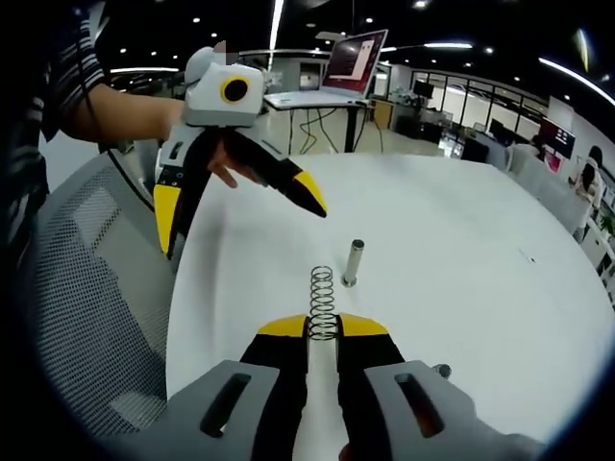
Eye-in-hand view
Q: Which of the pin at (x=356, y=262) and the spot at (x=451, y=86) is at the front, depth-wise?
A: Pretty sure it's the pin at (x=356, y=262).
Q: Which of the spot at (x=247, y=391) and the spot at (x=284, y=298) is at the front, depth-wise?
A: Pretty sure it's the spot at (x=247, y=391).
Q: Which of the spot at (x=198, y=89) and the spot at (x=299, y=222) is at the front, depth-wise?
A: Pretty sure it's the spot at (x=198, y=89).
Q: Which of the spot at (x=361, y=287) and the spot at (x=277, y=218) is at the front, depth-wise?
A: Pretty sure it's the spot at (x=361, y=287).
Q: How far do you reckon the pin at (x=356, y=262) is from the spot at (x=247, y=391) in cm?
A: The distance is about 16.0 cm.
